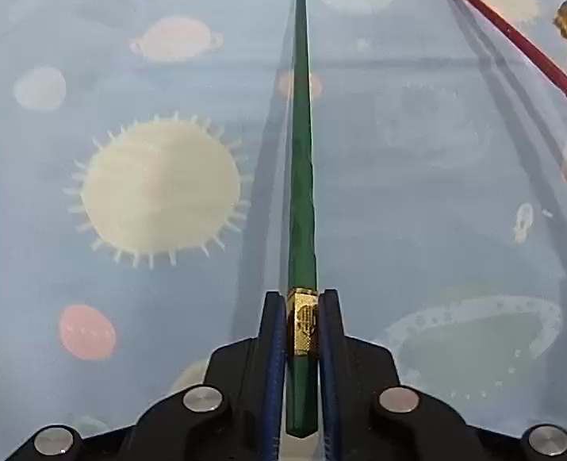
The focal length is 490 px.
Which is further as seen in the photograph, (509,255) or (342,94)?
(342,94)

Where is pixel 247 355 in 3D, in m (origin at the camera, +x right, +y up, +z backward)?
(-0.007, -0.026, -0.099)

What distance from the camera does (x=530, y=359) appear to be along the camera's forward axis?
157 mm

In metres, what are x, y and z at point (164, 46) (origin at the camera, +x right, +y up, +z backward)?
(-0.058, 0.087, -0.218)

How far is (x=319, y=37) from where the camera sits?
228 mm

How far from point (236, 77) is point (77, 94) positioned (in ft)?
0.242

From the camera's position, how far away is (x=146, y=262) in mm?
168

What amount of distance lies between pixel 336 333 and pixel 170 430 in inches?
1.74

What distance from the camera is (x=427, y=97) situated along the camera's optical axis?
214 mm

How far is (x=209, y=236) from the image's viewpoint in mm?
174

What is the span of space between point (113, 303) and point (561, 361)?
162 mm

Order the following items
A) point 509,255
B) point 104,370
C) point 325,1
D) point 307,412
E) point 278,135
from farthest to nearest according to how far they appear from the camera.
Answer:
point 325,1
point 278,135
point 509,255
point 104,370
point 307,412

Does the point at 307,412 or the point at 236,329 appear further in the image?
the point at 236,329

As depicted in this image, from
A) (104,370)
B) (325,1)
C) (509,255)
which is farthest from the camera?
(325,1)

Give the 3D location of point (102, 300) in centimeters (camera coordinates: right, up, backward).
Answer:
(-6.2, -2.5, -15.9)

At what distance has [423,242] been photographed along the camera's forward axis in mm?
179

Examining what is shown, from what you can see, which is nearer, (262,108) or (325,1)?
(262,108)

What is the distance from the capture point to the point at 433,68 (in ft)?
0.732

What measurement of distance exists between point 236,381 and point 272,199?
0.328 ft

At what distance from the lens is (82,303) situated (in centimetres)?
15.8

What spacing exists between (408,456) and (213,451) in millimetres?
32

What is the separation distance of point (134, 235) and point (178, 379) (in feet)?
0.181

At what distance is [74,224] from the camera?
0.171m
